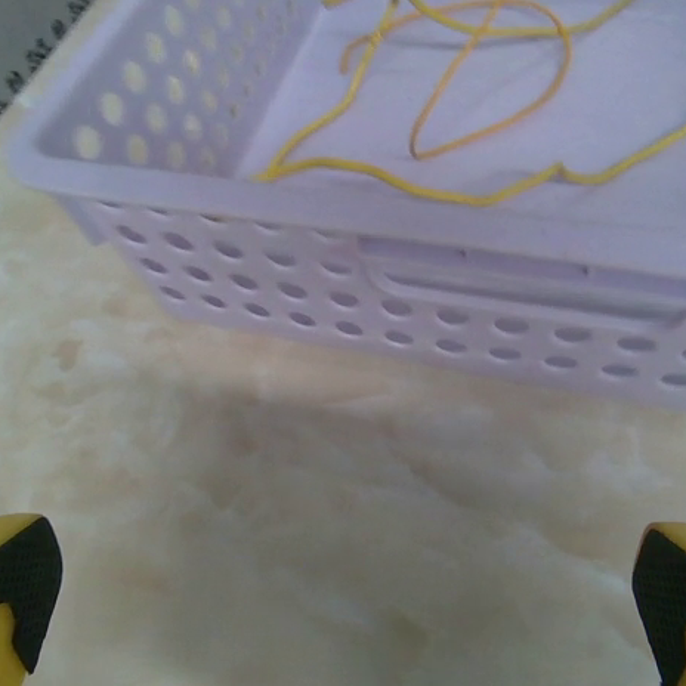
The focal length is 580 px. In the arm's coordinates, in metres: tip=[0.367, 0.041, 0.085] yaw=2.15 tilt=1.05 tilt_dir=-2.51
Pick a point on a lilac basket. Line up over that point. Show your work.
Lilac basket: pixel (664, 286)
Where the gripper would land: (365, 614)
Gap right in the picture ≈ 0.060 m
Gap up in the picture ≈ 0.044 m
Picture right, in the arm's axes = (cos(yaw), sin(yaw)) = (cos(2.15), sin(2.15)) = (-0.547, 0.837)
Picture up, in the arm's axes = (-sin(yaw), cos(yaw)) = (-0.837, -0.547)
Move = gap right · picture right + gap up · picture up = 0.060 · (-0.547, 0.837) + 0.044 · (-0.837, -0.547) = (-0.070, 0.026) m
Target = tip + move = (0.367, 0.041) + (-0.070, 0.026) = (0.297, 0.067) m
Length of the move = √((-0.070)² + 0.026²) = 0.075 m
Lined up before the move (within 0.02 m)? 0.075 ≥ 0.02, so no
